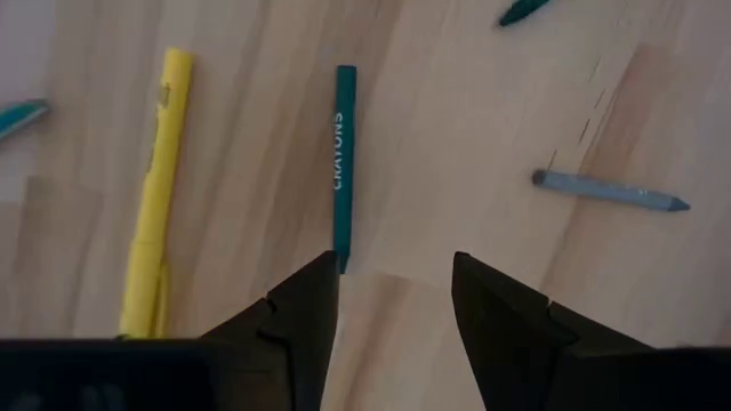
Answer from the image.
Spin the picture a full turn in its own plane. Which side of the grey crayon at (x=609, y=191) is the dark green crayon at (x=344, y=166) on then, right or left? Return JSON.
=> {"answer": "left"}
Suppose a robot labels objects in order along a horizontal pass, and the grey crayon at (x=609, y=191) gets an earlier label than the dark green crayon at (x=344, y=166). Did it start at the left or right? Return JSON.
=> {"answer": "right"}
